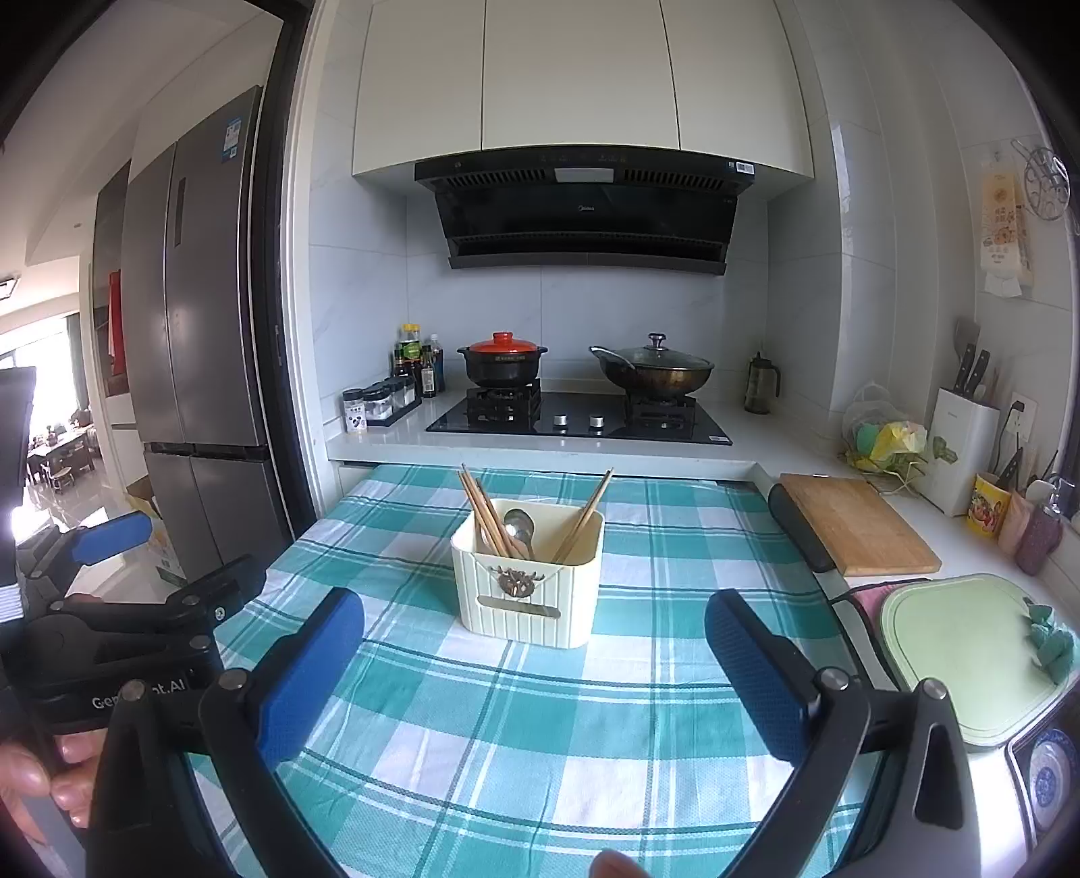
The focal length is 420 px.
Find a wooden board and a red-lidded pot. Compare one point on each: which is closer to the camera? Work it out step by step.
Wooden board: at (864, 535), depth ≈ 48.6 cm
Red-lidded pot: at (500, 360), depth ≈ 107.3 cm
Depths: 48.6 < 107.3
Closer: wooden board
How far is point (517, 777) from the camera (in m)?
0.300
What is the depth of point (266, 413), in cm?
88.6
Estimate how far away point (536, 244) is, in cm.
114.5
